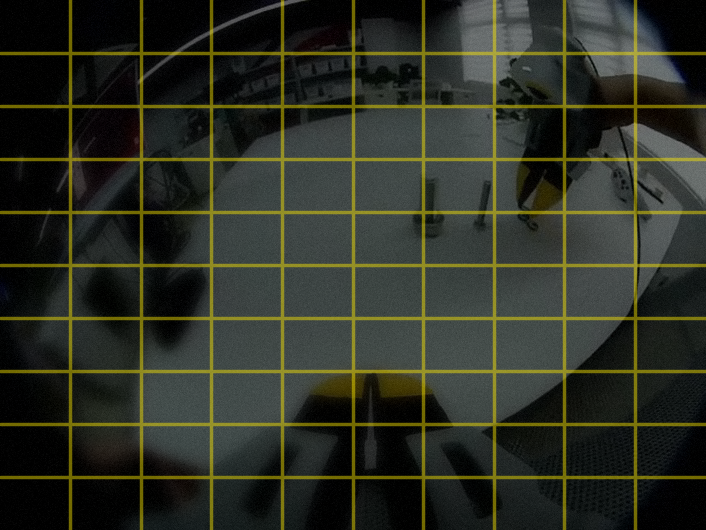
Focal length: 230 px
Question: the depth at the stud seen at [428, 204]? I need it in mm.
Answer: 236

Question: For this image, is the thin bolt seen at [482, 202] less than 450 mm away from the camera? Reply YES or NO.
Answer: YES

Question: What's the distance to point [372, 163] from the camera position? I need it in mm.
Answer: 418

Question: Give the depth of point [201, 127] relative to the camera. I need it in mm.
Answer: 3080

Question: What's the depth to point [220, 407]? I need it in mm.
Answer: 144

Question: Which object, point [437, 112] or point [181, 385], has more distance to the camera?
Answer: point [437, 112]

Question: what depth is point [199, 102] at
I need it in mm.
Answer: 2821

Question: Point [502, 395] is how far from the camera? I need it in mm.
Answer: 128

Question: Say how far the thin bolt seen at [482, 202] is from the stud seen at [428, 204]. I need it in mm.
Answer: 64

